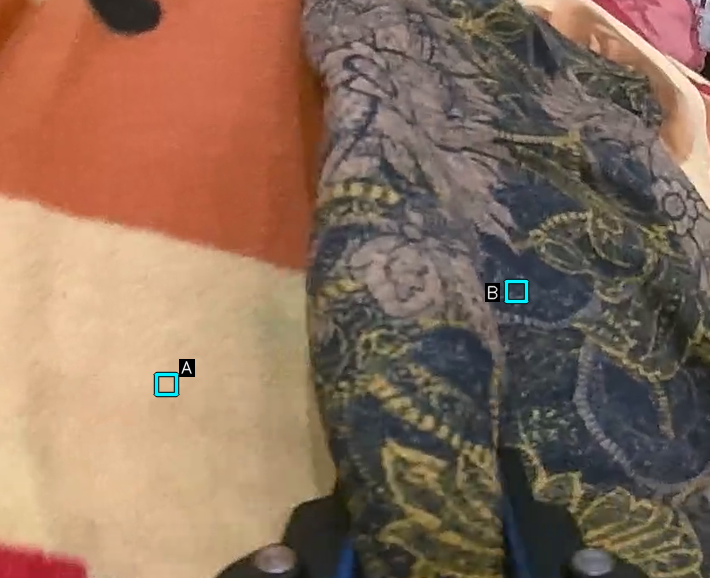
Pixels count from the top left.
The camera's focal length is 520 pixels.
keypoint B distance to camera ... 14.9 centimeters
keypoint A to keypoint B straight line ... 10.1 centimeters
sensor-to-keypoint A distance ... 11.5 centimeters
